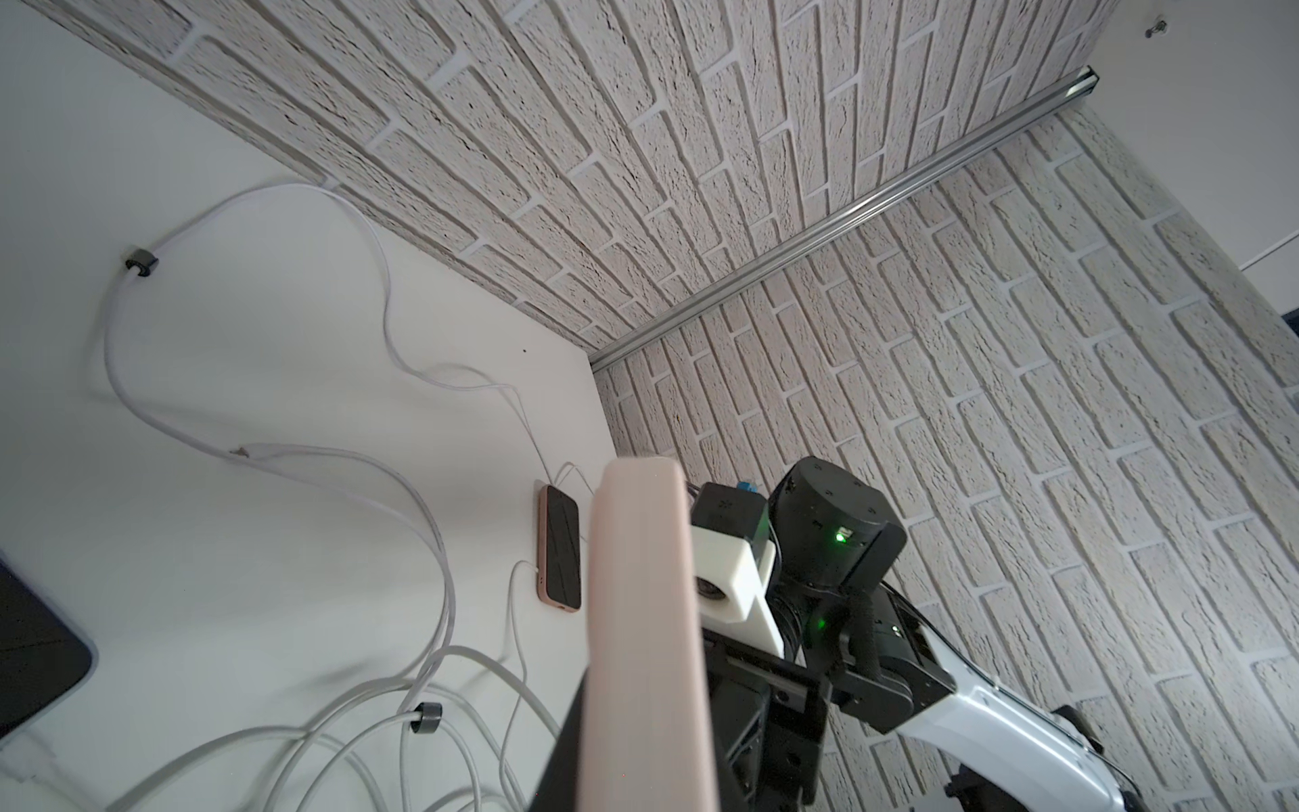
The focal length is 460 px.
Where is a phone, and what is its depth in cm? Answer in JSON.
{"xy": [557, 511], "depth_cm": 59.9}
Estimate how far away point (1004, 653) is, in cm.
64.8
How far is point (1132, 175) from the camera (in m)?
0.669
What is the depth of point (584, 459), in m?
0.754
